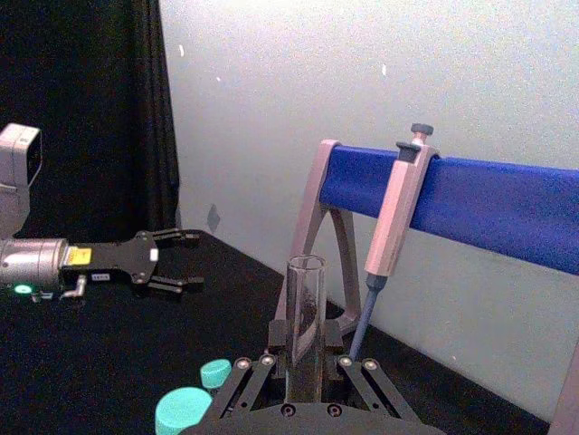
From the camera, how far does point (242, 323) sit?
0.53 metres

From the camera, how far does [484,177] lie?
280 millimetres

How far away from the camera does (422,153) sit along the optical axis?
0.981 ft

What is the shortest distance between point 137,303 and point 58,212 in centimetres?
46.1

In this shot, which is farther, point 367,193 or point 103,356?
point 103,356

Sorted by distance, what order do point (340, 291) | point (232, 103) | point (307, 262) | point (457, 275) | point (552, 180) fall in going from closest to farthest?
point (307, 262)
point (552, 180)
point (457, 275)
point (340, 291)
point (232, 103)

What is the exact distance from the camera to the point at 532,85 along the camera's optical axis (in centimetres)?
33.9

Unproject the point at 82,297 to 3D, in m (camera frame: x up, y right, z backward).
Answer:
(-0.083, -0.214, -0.370)

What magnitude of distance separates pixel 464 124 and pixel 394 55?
128 mm

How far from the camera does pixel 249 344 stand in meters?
0.48

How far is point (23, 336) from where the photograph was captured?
0.50 metres

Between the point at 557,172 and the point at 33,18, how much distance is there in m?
1.01

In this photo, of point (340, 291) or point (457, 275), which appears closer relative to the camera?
point (457, 275)

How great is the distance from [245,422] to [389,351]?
1.382 feet

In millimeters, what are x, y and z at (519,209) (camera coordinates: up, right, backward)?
(6, 170, -258)

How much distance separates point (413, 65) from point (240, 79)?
391mm

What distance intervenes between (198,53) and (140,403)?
28.96 inches

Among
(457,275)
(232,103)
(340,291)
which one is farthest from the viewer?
(232,103)

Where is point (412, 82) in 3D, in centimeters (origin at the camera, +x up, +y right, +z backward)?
(16.4, 15.3, -43.2)

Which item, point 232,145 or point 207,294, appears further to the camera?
point 232,145

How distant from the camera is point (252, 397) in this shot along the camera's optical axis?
0.12 meters

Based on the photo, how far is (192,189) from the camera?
0.97 meters

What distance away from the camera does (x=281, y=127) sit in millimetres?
638
